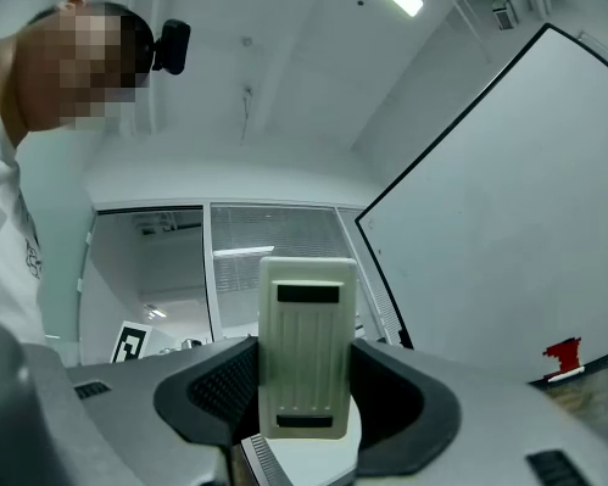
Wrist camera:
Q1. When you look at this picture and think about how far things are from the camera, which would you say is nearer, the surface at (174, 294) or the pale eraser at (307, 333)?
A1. The pale eraser at (307, 333)

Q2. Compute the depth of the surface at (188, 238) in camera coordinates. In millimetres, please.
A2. Approx. 3072 mm

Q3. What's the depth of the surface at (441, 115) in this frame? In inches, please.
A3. Approx. 68.7 in

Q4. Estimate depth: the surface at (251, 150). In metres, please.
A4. Approx. 1.963 m

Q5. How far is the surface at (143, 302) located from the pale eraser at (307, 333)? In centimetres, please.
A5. Approx. 341.7 cm

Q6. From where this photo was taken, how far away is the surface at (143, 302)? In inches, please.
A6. Approx. 88.9 in

